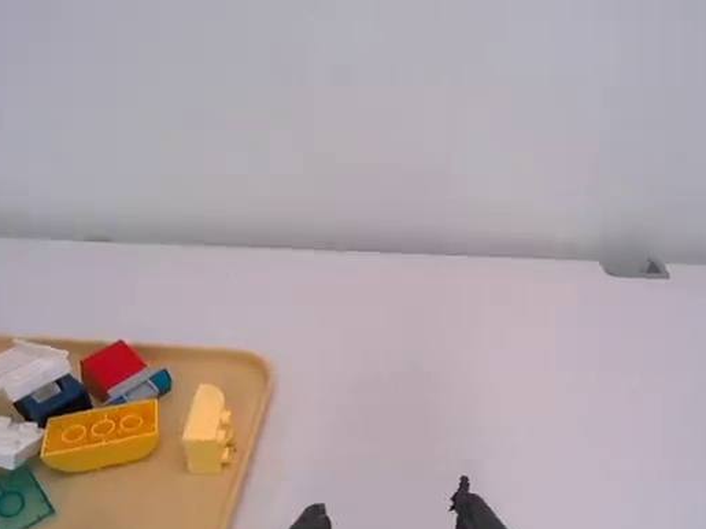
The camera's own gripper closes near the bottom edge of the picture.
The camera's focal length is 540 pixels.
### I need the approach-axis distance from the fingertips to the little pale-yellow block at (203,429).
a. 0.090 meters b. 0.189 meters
b

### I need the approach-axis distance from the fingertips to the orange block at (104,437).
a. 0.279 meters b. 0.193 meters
b

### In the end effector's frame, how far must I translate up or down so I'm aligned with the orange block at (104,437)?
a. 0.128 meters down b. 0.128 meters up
a

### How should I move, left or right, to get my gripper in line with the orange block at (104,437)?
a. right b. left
b

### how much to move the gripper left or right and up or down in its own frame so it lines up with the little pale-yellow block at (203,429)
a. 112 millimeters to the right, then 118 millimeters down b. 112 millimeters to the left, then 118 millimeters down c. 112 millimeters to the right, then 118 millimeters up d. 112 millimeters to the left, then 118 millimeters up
b

